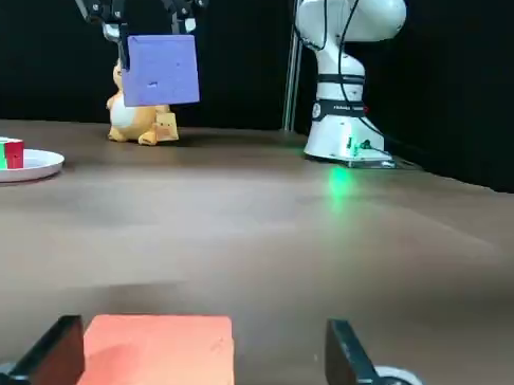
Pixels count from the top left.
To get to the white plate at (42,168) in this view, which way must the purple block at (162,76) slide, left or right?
Left.
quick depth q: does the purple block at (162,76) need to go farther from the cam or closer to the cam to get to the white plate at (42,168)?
Farther.
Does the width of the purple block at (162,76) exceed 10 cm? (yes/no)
No.
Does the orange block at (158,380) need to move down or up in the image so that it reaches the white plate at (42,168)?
Up.
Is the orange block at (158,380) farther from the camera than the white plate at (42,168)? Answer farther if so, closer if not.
Closer.
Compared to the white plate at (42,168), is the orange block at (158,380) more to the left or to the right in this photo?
Right.
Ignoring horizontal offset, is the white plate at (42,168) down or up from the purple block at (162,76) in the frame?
Down.
